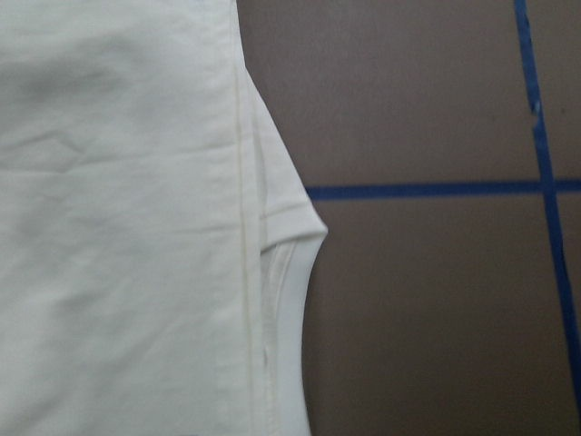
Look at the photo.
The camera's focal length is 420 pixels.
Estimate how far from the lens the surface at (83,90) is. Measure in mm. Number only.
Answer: 265
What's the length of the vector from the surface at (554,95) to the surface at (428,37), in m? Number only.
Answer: 0.102
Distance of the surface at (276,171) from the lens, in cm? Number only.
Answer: 26.5
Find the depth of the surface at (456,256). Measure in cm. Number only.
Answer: 27.6
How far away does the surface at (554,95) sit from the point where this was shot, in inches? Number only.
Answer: 12.0
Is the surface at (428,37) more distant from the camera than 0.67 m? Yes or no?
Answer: No.
